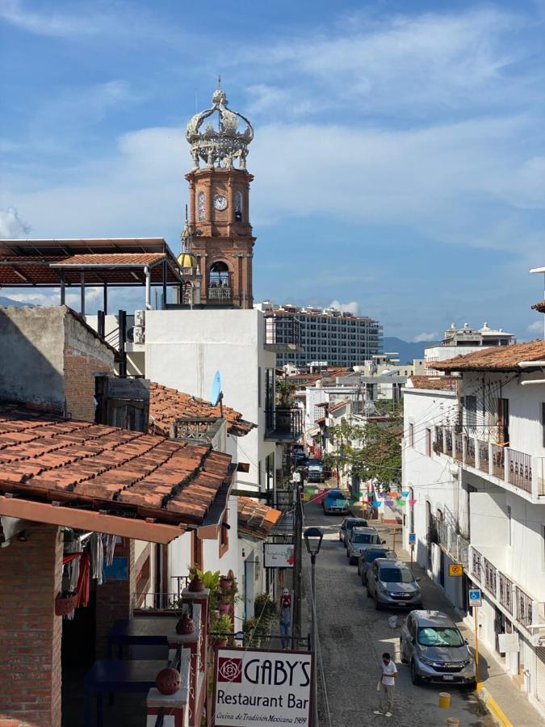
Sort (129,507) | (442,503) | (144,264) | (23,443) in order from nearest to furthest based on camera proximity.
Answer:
(129,507), (23,443), (144,264), (442,503)

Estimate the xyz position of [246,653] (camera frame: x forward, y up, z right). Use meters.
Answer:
(8.88, -3.16, -0.28)

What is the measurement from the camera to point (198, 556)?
14.5m

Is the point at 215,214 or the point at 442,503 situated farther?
the point at 215,214

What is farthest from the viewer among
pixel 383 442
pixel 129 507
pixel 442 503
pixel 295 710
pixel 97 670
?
pixel 383 442

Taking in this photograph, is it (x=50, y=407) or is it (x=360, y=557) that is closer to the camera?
(x=50, y=407)

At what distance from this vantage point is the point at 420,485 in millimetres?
38188

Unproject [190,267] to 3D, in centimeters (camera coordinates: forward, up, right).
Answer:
(3784, 445, -379)

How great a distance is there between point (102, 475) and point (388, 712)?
17.3m

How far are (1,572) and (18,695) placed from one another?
0.78m

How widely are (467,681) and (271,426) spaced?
11.2 m

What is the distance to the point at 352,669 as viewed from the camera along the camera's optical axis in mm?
23328

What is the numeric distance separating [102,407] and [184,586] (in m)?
4.27

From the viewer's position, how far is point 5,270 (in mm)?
19766

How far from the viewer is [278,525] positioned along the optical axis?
29406 millimetres

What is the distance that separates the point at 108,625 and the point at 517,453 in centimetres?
1610

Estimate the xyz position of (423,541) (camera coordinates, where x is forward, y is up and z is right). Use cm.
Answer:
(3741, -819, 694)

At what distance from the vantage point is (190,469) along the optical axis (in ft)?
20.6

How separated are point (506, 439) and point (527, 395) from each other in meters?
2.55

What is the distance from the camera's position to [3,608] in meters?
5.15

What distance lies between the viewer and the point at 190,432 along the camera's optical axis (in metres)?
13.9

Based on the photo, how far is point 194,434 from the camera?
44.9 feet

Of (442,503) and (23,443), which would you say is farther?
(442,503)
